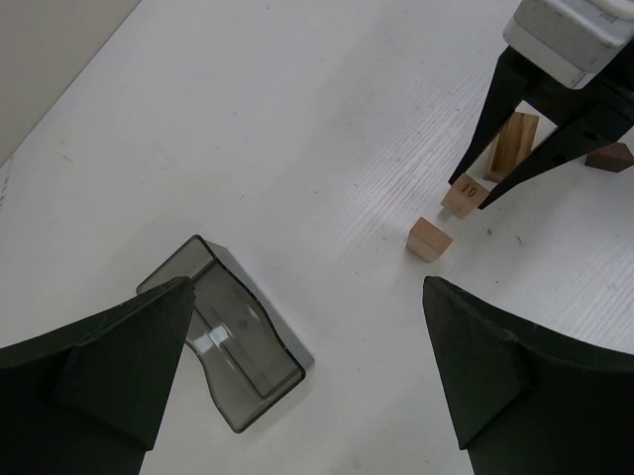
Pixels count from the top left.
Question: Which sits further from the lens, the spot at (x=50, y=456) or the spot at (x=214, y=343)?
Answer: the spot at (x=214, y=343)

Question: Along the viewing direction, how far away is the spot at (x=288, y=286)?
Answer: roughly 39.3 cm

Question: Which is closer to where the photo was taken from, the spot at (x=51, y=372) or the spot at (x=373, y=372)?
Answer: the spot at (x=51, y=372)

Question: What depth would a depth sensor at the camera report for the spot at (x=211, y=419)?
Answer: roughly 38.9 cm

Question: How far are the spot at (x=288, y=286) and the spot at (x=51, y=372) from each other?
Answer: roughly 32.1 cm

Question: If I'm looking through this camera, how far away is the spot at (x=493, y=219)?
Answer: roughly 36.6 cm

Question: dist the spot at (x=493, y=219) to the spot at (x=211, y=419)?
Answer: roughly 34.1 cm

